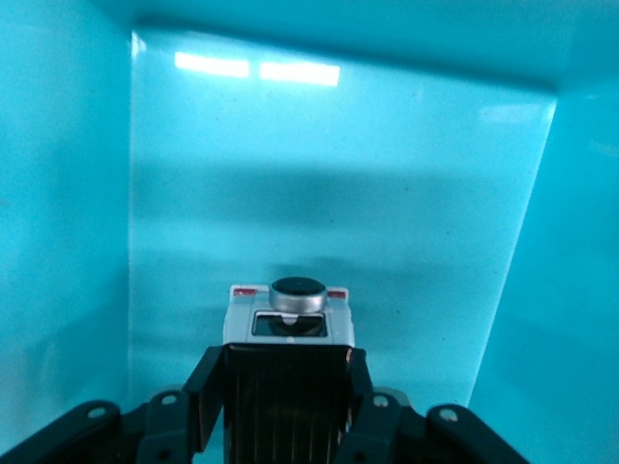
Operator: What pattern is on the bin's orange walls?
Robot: The walls are plain cyan, not orange.
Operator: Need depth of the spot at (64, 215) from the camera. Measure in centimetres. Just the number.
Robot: 14.2
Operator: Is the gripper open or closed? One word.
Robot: Open
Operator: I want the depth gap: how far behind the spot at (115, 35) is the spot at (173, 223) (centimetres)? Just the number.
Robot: 4.0
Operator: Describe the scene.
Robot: The view looks into a glossy cyan bin with smooth walls and bright light reflections. A small white object with red marks and a round silver-and-black part on it sits just beyond a black gripper at the bottom of the view.
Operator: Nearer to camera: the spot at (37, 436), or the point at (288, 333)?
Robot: spot at (37, 436)
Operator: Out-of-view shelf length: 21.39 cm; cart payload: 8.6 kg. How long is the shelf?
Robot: The shelf is 21.39 cm long.
